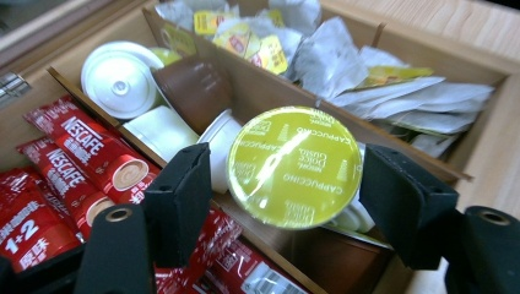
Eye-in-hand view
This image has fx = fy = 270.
**Question:** Which sits closer to the camera, the capsule or the red coffee sticks, in this frame?
**Answer:** capsule

**Question:** Ignore everything else; how wide is the capsule, in cm? Roughly is fine.
**Answer:** 5

**Question:** If you stretched a string from the capsule at pixel (294, 167) straight to the paper tea sachets at pixel (394, 92), how long would it be, in cm? Roughly is fine.
**Answer:** 7

